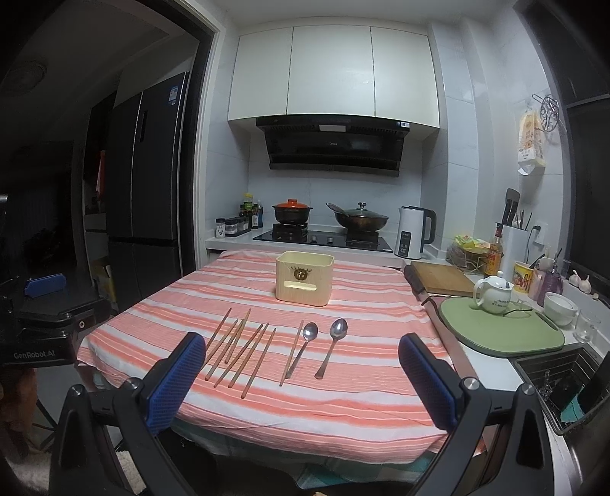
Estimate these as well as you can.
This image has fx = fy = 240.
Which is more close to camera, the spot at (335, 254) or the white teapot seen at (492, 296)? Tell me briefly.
It looks like the white teapot seen at (492, 296) is nearer.
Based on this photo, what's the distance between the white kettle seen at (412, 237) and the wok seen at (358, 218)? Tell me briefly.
I'd say 31.8 centimetres.
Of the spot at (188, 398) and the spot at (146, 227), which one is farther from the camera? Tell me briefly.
It's the spot at (146, 227).
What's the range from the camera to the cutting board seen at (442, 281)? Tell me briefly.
It's roughly 69.6 centimetres from the lens.
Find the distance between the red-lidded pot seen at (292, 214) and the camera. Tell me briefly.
Roughly 135.6 centimetres from the viewpoint.
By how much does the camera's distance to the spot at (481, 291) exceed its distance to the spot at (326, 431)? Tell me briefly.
Approximately 21.3 centimetres.
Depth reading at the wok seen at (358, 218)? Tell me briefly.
121.1 centimetres, roughly.
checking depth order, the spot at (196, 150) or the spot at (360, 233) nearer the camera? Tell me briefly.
the spot at (196, 150)
